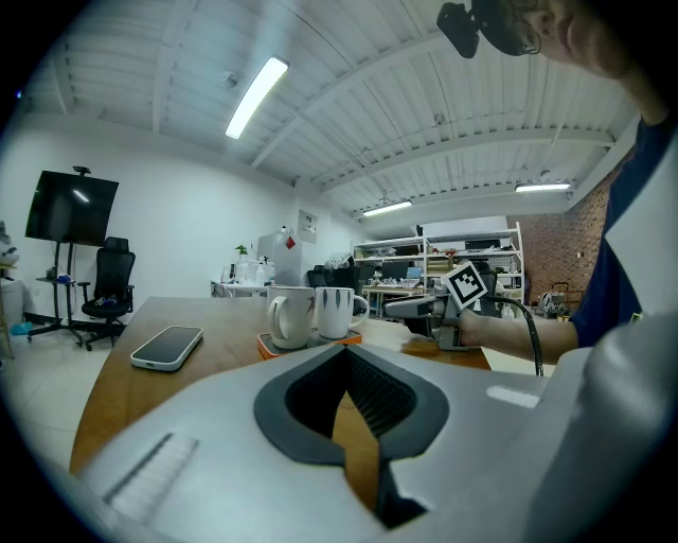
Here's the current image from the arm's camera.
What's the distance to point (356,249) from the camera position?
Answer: approx. 4.31 m
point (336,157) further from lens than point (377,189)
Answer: nope
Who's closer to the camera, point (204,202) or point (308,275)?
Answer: point (204,202)
